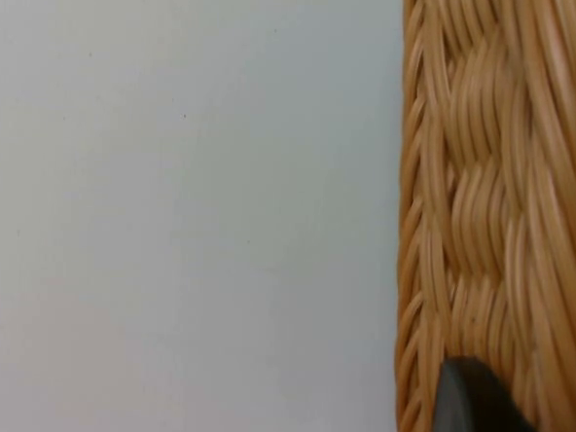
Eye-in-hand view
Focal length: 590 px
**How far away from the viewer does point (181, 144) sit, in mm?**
~263 mm.

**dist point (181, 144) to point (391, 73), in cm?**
~12.7 cm.

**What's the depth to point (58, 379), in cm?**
~22.9 cm.

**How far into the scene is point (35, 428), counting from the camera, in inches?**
~8.8 in.

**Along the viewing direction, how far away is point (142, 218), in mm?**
~251 mm.

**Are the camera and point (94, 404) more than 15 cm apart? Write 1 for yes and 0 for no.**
1

